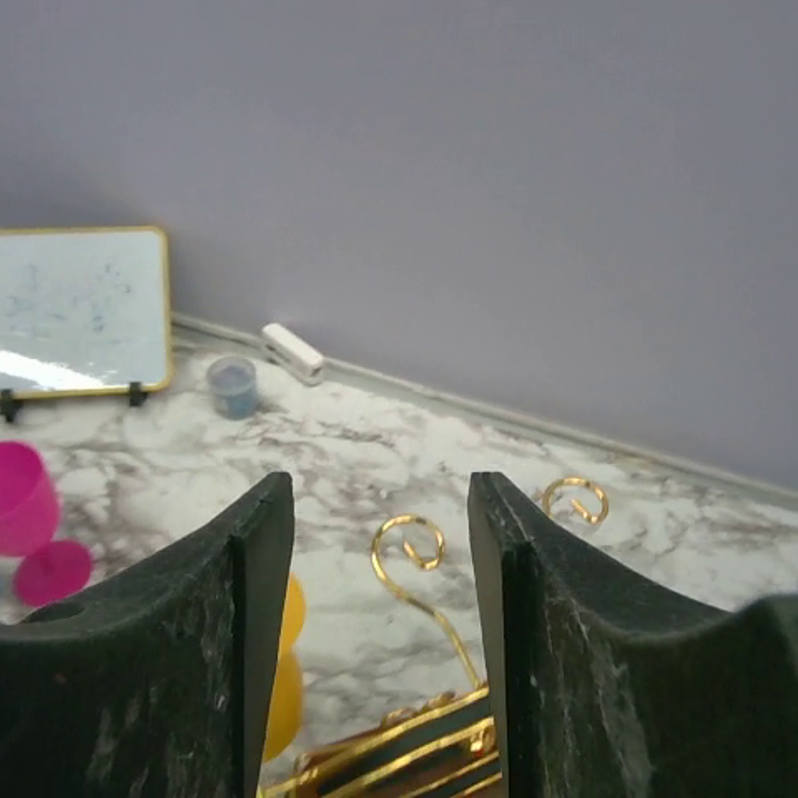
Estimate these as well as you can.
1. Would lifting the small jar at column 233, row 374 straight up in the picture leave it on the left side of the image? Format: JSON
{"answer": "yes"}
2. Two boxes are each made to snugly fit one item, the small jar at column 233, row 374 or the whiteboard at column 37, row 315. Which box is made for the small jar at column 233, row 374, the bigger box or the smaller box? Format: JSON
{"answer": "the smaller box"}
3. If each half of the frame held a separate inventory, which half's inventory, right or left, would contain the small jar at column 233, row 374? Format: JSON
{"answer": "left"}
